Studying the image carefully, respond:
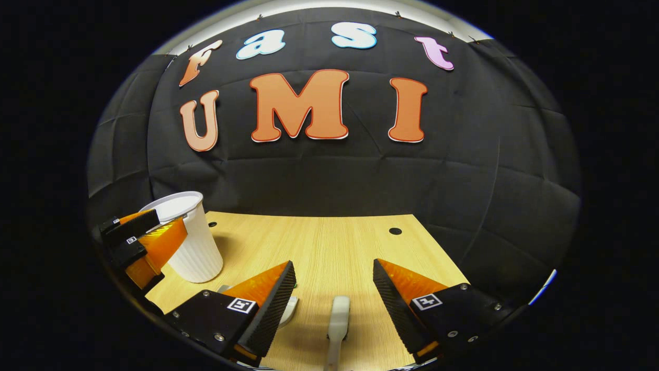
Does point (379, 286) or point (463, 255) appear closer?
point (379, 286)

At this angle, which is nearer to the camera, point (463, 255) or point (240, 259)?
point (240, 259)

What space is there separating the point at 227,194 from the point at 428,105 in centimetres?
90.8

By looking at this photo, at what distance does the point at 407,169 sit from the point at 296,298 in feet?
1.953

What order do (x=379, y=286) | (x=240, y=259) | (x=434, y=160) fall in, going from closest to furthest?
(x=379, y=286) < (x=240, y=259) < (x=434, y=160)

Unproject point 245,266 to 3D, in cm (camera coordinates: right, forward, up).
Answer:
(-23.4, 37.2, -25.3)

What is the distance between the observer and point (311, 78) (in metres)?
0.445

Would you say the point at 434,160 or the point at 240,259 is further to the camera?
the point at 434,160

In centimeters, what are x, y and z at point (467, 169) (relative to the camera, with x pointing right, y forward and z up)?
(59.7, 53.7, 8.6)

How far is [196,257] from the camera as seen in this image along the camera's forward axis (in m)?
0.253

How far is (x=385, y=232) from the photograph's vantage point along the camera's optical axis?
1.824 ft

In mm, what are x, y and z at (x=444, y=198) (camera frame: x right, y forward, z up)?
(506, 612, -58)

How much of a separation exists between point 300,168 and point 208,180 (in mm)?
420

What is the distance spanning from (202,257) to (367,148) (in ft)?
2.012

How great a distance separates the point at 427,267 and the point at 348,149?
49.0 centimetres

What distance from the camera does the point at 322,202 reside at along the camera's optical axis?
636 millimetres

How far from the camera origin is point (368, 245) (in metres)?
0.486

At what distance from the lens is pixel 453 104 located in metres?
0.481

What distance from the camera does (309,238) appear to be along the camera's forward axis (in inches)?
20.76

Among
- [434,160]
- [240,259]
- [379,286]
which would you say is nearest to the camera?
[379,286]

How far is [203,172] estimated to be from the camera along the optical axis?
22.22 inches

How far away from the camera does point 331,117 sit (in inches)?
19.88

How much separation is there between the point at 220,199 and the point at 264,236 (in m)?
0.306
